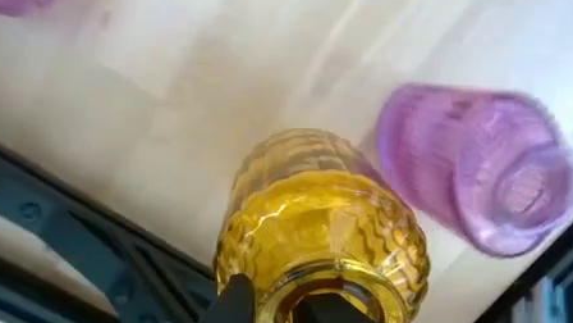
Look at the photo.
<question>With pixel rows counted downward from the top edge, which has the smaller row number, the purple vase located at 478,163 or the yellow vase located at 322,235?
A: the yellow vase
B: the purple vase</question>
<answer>B</answer>
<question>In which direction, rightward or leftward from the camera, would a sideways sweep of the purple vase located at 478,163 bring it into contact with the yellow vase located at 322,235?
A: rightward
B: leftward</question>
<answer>B</answer>
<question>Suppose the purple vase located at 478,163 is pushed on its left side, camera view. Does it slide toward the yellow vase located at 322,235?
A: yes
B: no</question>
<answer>B</answer>
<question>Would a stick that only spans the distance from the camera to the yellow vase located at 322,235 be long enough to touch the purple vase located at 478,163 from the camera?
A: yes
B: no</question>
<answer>B</answer>
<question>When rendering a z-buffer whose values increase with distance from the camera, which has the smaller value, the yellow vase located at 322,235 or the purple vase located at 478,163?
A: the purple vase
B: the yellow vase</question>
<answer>B</answer>
